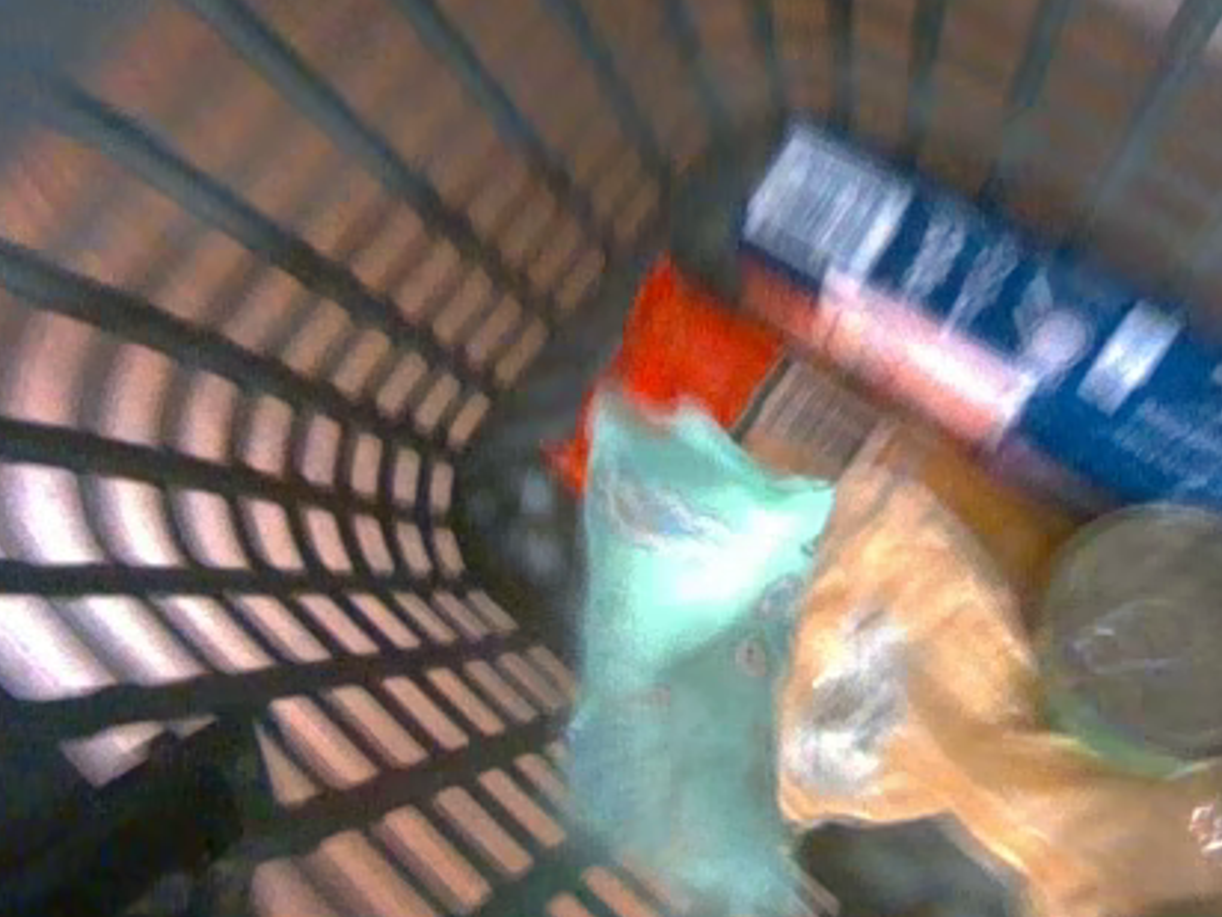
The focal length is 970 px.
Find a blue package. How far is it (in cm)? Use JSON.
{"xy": [1072, 372], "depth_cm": 29.9}
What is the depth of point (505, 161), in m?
0.293
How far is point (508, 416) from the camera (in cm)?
36.7
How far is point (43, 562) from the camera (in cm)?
19.4
